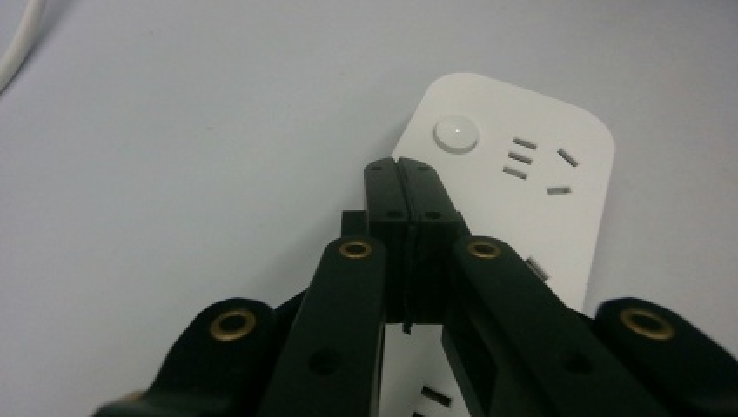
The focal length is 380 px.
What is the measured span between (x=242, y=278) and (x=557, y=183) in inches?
4.50

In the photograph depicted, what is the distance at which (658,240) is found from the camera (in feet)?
0.47

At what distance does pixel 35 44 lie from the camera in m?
0.20

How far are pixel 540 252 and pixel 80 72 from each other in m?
0.23

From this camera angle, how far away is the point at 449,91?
14.2cm

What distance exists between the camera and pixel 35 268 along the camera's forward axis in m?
0.14

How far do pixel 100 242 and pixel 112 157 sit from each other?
4.2cm

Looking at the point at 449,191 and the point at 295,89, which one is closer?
the point at 449,191

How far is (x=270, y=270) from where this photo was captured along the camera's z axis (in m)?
0.14

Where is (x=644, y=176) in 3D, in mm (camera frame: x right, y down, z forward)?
(116, -14, 157)

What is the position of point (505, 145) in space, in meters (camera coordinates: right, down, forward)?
(0.047, -0.022, 0.130)

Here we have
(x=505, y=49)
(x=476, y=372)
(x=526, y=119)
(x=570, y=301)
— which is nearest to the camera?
(x=476, y=372)

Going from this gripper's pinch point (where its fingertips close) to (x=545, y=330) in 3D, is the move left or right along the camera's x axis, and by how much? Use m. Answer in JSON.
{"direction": "right", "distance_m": 0.017}

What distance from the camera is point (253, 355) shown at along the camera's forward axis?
54mm

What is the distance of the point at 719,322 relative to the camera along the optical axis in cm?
12.9

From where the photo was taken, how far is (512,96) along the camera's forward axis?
14.1 centimetres

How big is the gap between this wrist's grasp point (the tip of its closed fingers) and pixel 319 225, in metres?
0.05

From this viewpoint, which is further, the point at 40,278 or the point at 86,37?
the point at 86,37

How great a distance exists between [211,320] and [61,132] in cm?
17.0

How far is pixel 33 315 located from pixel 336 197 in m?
0.12

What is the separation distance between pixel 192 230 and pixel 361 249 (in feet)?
0.32

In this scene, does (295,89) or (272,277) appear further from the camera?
(295,89)

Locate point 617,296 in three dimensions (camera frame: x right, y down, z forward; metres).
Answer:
(0.089, 0.031, 0.134)

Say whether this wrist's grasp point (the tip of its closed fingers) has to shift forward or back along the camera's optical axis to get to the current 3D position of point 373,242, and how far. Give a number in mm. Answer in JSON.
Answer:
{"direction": "back", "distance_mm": 32}

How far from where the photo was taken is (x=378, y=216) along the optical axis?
0.09 meters

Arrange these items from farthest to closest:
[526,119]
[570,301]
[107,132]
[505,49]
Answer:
1. [505,49]
2. [107,132]
3. [526,119]
4. [570,301]

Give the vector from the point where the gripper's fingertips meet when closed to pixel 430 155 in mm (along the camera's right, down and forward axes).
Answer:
(11, -20, 16)
